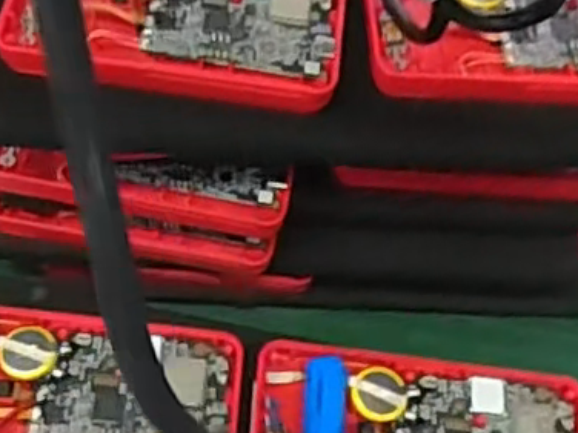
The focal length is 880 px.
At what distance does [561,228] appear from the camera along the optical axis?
38.2 cm

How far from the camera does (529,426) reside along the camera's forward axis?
321 mm

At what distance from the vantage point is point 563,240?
1.262 feet

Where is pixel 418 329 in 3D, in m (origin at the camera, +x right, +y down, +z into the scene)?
(0.057, 0.050, 0.396)

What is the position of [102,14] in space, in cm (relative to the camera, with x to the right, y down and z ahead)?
(-6.7, -7.3, 31.6)

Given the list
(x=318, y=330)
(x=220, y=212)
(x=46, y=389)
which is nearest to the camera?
(x=46, y=389)

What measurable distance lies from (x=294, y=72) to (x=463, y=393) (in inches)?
5.15

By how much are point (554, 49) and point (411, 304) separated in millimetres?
130

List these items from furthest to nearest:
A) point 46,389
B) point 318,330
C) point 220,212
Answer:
point 318,330 > point 220,212 > point 46,389

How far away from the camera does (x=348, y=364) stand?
0.320m

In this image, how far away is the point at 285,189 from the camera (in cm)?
34.3

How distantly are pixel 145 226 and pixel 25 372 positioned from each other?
0.079 meters

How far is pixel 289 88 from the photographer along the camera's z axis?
0.307m

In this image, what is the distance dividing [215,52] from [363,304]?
14.4cm

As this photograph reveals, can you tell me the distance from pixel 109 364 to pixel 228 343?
4.3cm

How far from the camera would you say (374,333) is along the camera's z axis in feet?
1.291

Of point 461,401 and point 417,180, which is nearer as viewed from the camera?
point 461,401

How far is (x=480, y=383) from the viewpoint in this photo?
32.7 centimetres

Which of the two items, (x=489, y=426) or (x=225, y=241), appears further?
(x=225, y=241)

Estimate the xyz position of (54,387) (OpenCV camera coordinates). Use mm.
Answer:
(-82, 60, 305)

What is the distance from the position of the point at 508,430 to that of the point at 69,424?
15.4cm

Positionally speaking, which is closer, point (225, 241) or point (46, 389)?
point (46, 389)

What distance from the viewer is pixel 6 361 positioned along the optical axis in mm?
304
